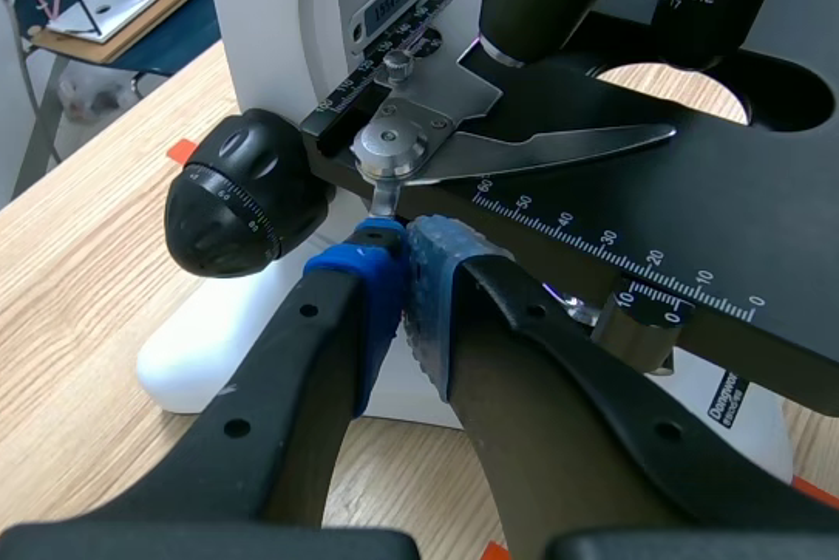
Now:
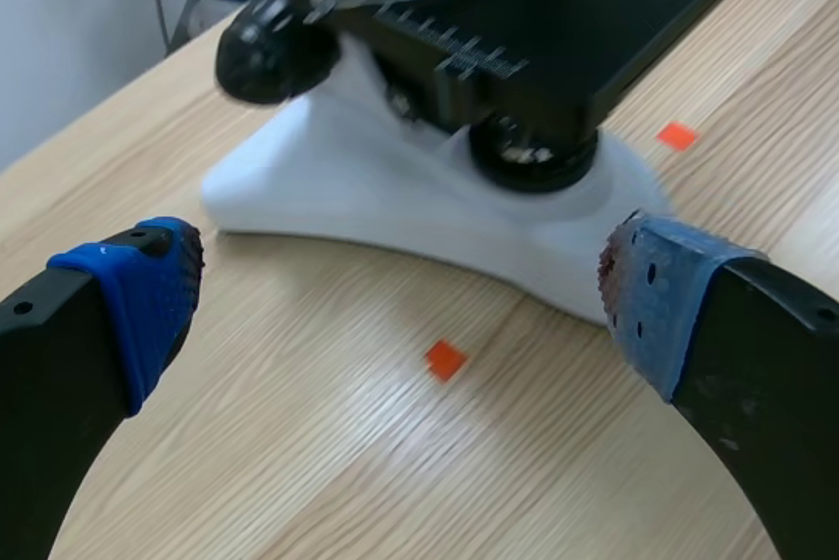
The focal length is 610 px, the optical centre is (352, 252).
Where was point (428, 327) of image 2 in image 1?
[470, 526]
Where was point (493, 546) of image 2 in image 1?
out of view
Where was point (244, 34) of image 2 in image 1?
[210, 183]
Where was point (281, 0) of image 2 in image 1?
[258, 133]
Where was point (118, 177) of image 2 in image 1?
[10, 336]
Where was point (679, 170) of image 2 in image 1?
hidden
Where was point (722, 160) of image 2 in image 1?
hidden
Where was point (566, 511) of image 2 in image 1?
out of view
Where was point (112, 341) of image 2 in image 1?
on the gripper
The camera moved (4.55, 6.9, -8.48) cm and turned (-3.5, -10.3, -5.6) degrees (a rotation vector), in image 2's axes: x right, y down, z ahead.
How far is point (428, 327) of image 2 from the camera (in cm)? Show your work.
Same point in image 1: (470, 526)
Lens distortion: small
Corrected for the turn = (470, 526) rotated by (3.5, 10.3, 5.6) degrees = (557, 510)
Parallax in y = 510 - 327 = 183 px
Pixels from centre = 510 - 252 = 258 px
Depth = (focal length * move down - pixels from centre * move ahead) / parallax = (610 * 6.9 - 258 * (-8.48)) / 183 = (4209 - (-2187.84)) / 183 = 6396.84 / 183 = 35.0 cm
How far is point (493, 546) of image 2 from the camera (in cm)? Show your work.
Same point in image 1: out of view, so can't triangulate
Depth ≈ 27.9 cm
